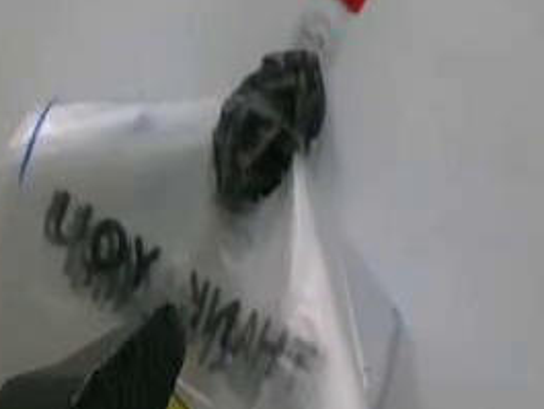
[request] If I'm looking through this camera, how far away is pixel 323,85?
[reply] 55.1 cm
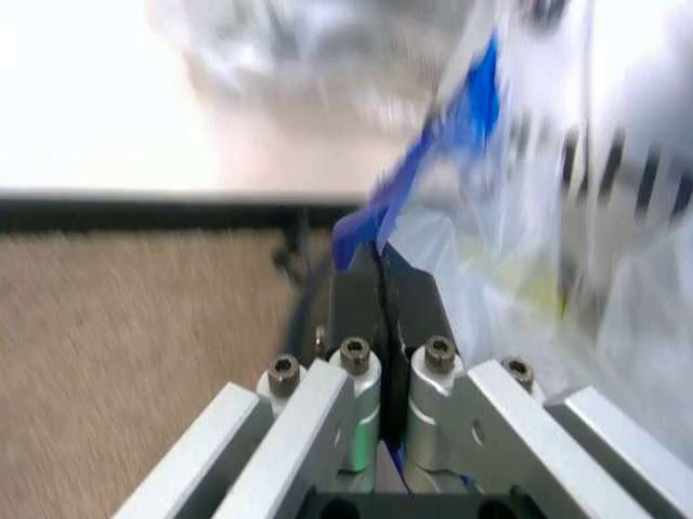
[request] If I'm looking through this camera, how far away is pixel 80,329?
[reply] 38.0 cm
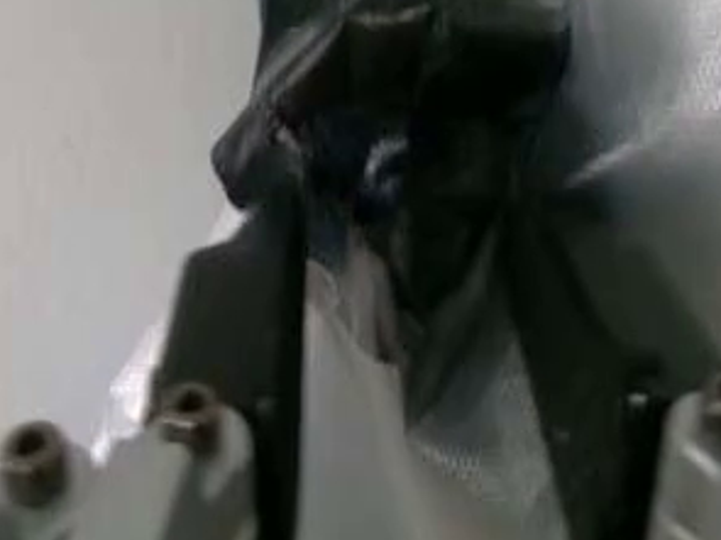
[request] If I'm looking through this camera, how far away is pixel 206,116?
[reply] 19.4 cm
